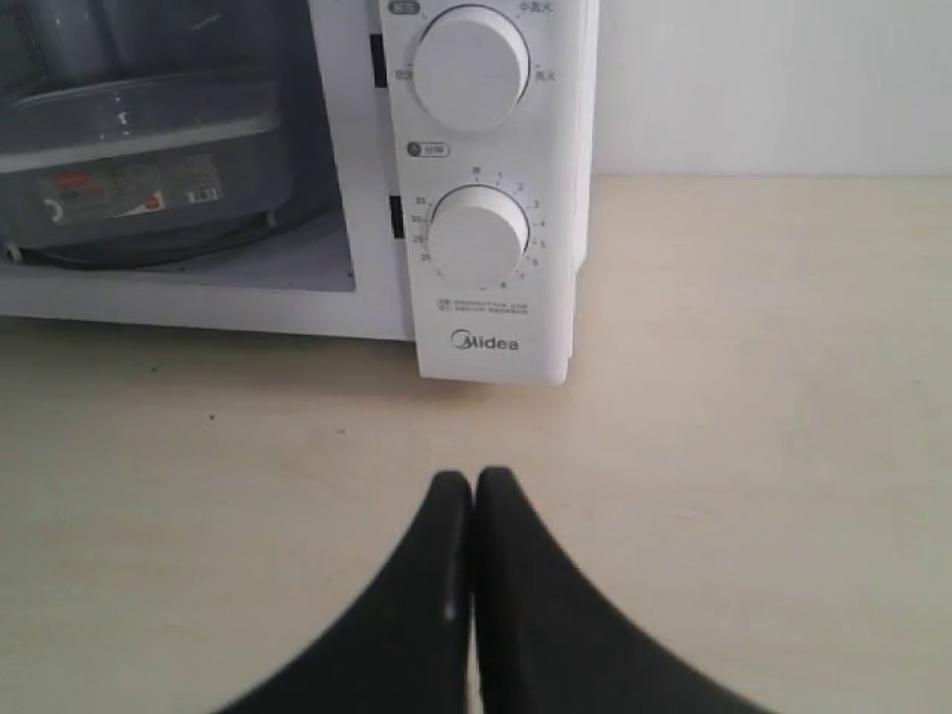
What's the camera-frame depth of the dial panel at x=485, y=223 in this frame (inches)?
12.8 in
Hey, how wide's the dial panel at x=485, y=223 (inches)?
1.8 in
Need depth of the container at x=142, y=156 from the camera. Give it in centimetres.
43.1 cm
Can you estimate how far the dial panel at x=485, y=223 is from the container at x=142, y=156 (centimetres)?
23.2 cm
